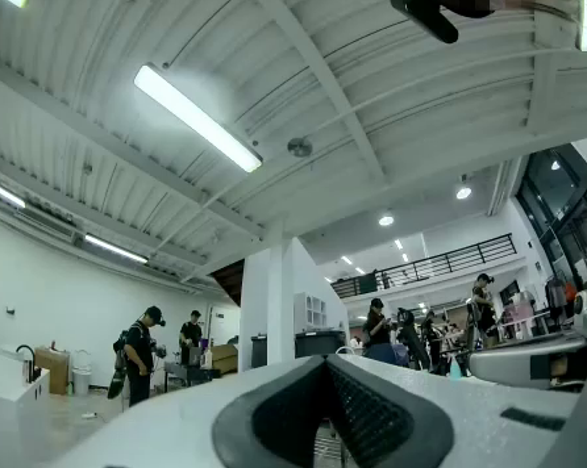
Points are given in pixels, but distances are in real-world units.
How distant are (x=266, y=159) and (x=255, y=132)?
335 millimetres

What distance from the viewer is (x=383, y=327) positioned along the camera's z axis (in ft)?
8.79

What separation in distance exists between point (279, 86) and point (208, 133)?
66.7 centimetres

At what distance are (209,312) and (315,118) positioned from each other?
17.304 feet

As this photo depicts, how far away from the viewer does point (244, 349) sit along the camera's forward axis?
8.456 feet

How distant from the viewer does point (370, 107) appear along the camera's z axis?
5.036ft

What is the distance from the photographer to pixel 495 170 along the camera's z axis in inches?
168.23

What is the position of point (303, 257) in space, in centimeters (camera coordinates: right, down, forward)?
(22.8, 54.1, 466.7)

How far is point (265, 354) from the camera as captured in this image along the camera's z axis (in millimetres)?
2369

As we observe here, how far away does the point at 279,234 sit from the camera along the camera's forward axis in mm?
2763

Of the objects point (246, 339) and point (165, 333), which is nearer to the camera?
point (246, 339)

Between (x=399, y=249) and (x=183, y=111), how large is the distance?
8214mm

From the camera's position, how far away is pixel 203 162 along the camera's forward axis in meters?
2.09

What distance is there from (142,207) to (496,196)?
30.409 feet

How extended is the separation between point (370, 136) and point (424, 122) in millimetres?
549

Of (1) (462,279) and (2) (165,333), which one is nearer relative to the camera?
(2) (165,333)

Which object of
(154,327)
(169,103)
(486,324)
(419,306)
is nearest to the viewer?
(169,103)

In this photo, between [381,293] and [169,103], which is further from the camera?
[381,293]

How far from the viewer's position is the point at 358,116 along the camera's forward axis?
1.63 metres

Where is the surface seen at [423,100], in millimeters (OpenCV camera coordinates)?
(1091, -1227, 1388)

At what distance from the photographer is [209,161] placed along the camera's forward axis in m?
2.07

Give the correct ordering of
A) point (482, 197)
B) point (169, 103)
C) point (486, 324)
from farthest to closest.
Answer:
point (482, 197)
point (486, 324)
point (169, 103)

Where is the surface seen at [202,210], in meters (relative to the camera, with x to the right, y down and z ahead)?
(-1.126, -0.296, 2.402)
